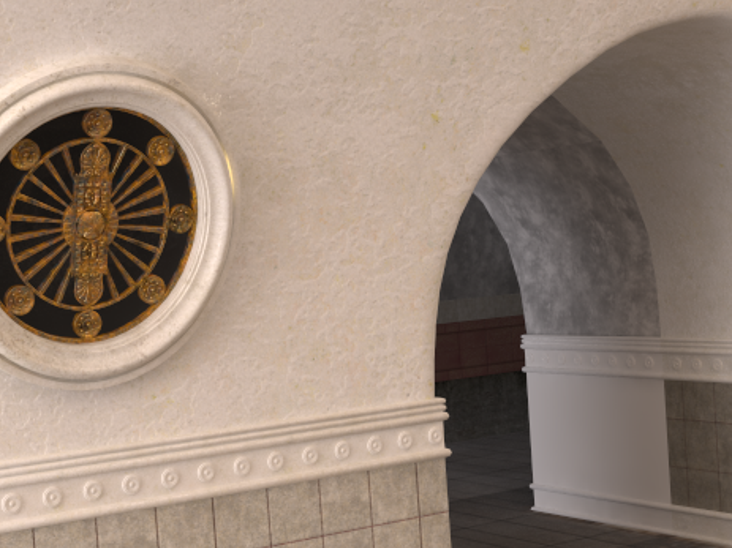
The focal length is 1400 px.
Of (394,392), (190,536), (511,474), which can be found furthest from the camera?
(511,474)

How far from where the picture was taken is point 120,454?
5.29 meters

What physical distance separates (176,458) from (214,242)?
2.82ft

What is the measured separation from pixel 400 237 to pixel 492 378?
11.2 m

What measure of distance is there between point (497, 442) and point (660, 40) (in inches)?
265

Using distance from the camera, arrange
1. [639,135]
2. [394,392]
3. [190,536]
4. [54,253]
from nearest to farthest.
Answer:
[54,253]
[190,536]
[394,392]
[639,135]

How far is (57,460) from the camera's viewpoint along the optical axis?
5.16 metres

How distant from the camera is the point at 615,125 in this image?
27.1 ft

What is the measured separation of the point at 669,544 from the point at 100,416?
175 inches

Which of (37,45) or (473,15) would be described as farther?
(473,15)

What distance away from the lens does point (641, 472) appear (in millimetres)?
8956

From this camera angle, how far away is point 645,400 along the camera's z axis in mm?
8879

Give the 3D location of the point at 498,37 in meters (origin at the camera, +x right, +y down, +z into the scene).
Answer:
(0.54, -0.97, 5.82)

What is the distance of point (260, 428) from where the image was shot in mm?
5633

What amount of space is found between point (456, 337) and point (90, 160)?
38.6ft

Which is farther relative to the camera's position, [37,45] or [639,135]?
[639,135]

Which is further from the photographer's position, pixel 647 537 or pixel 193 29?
pixel 647 537

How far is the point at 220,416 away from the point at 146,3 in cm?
166

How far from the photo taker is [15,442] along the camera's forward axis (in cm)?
507

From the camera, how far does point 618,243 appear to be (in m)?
8.93

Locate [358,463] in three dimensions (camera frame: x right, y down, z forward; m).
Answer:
(-0.03, 0.80, 5.90)

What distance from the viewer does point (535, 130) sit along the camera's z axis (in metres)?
8.76

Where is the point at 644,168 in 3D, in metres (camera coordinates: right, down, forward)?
(1.65, -0.63, 8.43)
